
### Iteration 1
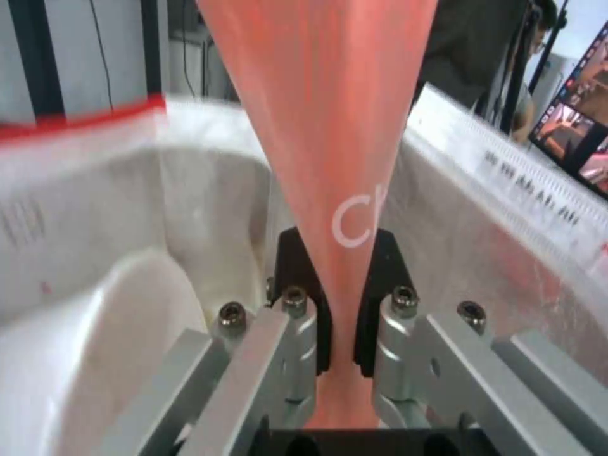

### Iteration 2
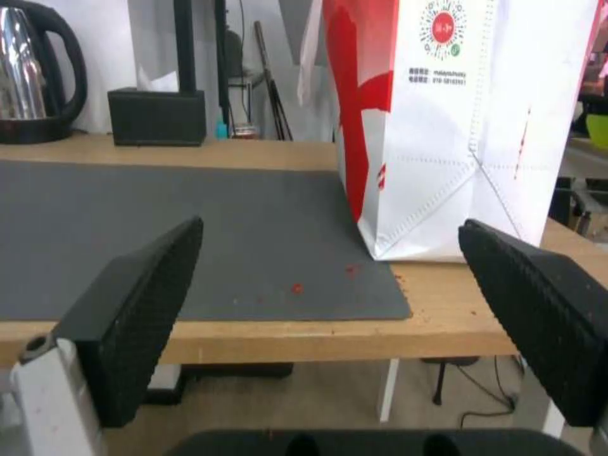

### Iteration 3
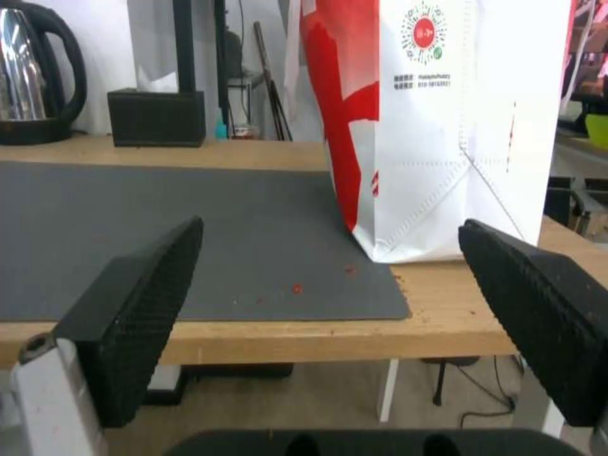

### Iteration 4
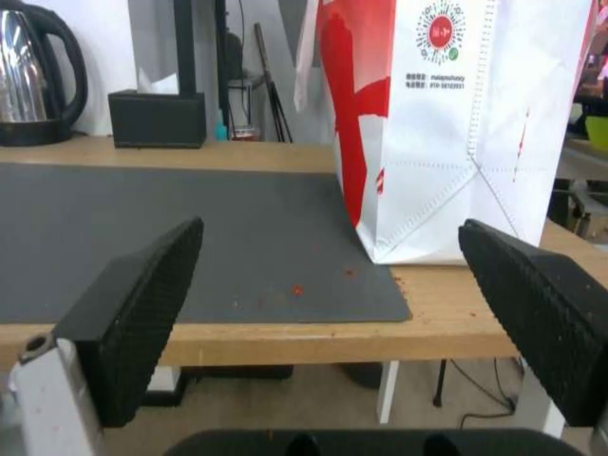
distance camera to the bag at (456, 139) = 31.5 centimeters.
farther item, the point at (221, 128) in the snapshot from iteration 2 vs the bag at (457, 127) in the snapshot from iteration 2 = The point at (221, 128) in the snapshot from iteration 2.
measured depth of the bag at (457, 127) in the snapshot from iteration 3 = 31.1 centimeters.
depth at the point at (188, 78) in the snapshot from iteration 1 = 147.1 centimeters.
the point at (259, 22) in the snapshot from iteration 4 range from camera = 261.9 centimeters.
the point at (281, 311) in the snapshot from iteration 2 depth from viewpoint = 28.1 centimeters.
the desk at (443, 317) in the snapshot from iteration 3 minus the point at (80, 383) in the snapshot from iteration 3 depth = 22.2 centimeters.
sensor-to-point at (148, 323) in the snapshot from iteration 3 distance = 8.2 centimeters.
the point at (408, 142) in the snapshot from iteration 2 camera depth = 31.9 centimeters.
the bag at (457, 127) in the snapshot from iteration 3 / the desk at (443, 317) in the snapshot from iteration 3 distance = 14.4 centimeters.
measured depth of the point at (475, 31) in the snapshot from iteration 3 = 29.0 centimeters.
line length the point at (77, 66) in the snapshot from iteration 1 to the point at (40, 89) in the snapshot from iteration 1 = 13.1 centimeters.
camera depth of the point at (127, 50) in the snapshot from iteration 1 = 95.2 centimeters.
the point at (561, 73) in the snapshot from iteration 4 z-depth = 29.6 centimeters.
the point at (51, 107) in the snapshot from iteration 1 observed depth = 65.6 centimeters.
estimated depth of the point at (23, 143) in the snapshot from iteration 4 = 69.4 centimeters.
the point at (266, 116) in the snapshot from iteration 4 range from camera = 270.9 centimeters.
